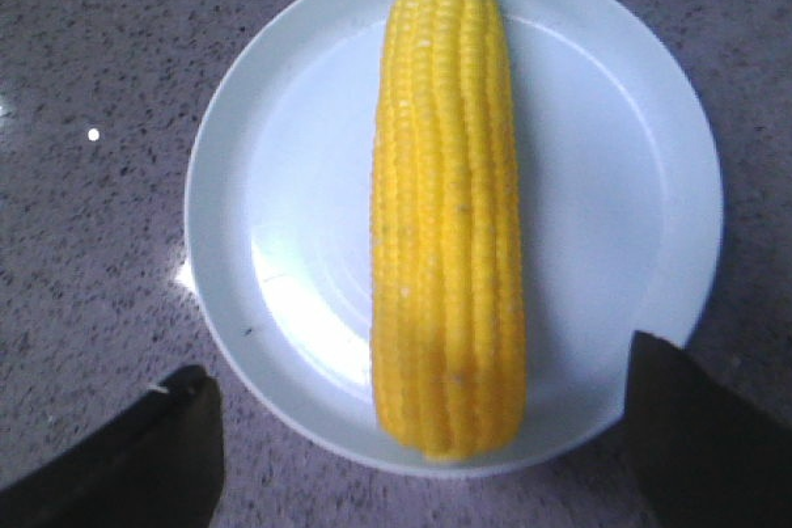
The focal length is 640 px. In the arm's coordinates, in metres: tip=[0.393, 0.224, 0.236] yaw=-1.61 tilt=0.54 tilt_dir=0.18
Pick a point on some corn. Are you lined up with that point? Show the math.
Corn: pixel (449, 345)
Spot straight below the gripper: (463, 380)
Offset right in the image: about -0.003 m
Offset up in the image: about 0.011 m
Image right, in the arm's axes = (cos(yaw), sin(yaw)) = (cos(-1.61), sin(-1.61)) = (-0.039, -0.999)
Image up, in the arm's axes = (-sin(yaw), cos(yaw)) = (0.999, -0.039)
Move = offset right * image right + offset up * image up = -0.003 * (-0.039, -0.999) + 0.011 * (0.999, -0.039) = (0.011, 0.003) m
Goal = tip + move = (0.393, 0.224) + (0.011, 0.003) = (0.404, 0.227) m
Length of the move = sqrt(0.011^2 + 0.003^2) = 0.011 m
Lined up (within 0.02 m)? 0.011 < 0.02, so yes
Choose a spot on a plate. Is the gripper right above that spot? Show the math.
Plate: pixel (621, 190)
Spot straight below the gripper: (463, 380)
Offset right in the image: about 0.056 m
Offset up in the image: about 0.063 m
Image right, in the arm's axes = (cos(yaw), sin(yaw)) = (cos(-1.61), sin(-1.61)) = (-0.039, -0.999)
Image up, in the arm's axes = (-sin(yaw), cos(yaw)) = (0.999, -0.039)
Move = offset right * image right + offset up * image up = 0.056 * (-0.039, -0.999) + 0.063 * (0.999, -0.039) = (0.061, -0.058) m
Goal = tip + move = (0.393, 0.224) + (0.061, -0.058) = (0.454, 0.166) m
Length of the move = sqrt(0.061^2 + (-0.058)^2) = 0.084 m
Lined up (within 0.02 m)? 0.084 >= 0.02, so no
